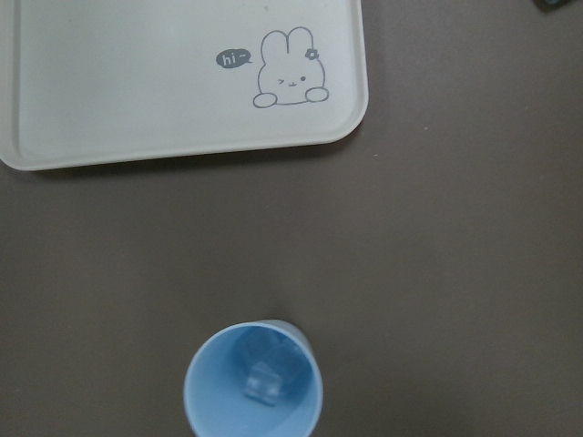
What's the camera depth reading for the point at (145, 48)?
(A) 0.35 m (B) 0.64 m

A

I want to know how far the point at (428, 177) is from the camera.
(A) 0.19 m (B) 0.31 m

B

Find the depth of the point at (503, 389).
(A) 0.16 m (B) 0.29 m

B

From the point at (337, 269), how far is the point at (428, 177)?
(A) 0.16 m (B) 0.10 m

B

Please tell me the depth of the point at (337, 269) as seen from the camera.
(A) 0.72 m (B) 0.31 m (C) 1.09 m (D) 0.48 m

B

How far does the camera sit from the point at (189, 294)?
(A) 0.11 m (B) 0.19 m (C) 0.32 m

C

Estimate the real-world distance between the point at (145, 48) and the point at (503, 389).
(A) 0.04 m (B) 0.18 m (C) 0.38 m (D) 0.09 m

C

